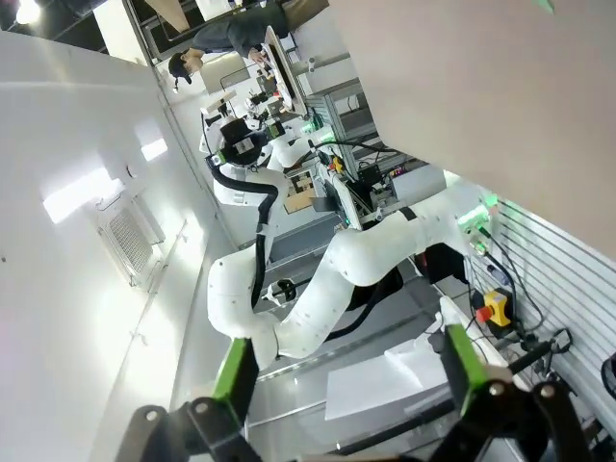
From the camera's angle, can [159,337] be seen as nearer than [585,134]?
No

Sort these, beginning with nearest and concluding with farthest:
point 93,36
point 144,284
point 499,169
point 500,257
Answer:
point 499,169 < point 500,257 < point 144,284 < point 93,36

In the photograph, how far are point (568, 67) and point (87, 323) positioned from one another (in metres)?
2.31

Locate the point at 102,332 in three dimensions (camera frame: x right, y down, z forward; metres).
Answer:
(-1.249, 0.568, 1.902)

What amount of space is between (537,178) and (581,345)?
337mm

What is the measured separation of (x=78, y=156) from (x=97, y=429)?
2.05m

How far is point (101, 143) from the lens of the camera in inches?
109.77

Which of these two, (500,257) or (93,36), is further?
(93,36)

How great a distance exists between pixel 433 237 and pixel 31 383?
5.956 ft

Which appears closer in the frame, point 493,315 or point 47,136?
point 493,315

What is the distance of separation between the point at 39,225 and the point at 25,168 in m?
0.42

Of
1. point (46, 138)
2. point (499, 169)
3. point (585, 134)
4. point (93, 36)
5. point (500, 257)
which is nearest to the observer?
point (585, 134)

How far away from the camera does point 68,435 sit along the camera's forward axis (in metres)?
1.27

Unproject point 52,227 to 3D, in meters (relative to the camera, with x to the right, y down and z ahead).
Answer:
(-1.593, -0.090, 1.843)

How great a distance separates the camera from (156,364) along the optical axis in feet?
7.34

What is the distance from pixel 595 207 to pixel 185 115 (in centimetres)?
556.8

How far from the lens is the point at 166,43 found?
434.6 centimetres

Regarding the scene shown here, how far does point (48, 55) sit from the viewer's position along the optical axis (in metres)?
2.21

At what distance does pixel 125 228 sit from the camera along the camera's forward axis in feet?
8.72

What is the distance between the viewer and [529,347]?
2.056 feet

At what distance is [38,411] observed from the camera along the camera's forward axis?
46.64 inches

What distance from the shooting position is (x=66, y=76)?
2462mm

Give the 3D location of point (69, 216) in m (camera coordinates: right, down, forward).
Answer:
(-1.608, -0.177, 2.056)
